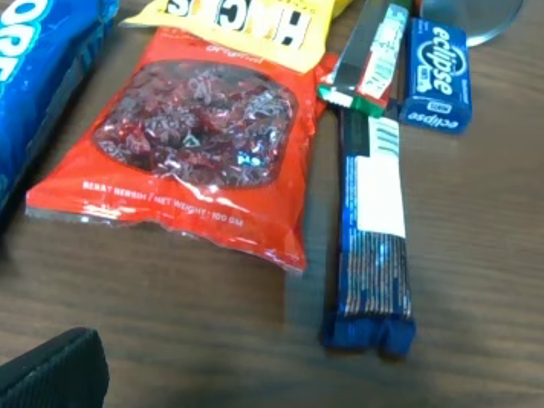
in the image, relative to the blue Eclipse gum pack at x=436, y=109, is the yellow packet left or right? -> Left
Which vertical direction in image space increases the gripper's clearance from the yellow packet? -> Down
With the yellow packet as the fixed target, is the blue Eclipse gum pack moved down or up in the image? -> Up
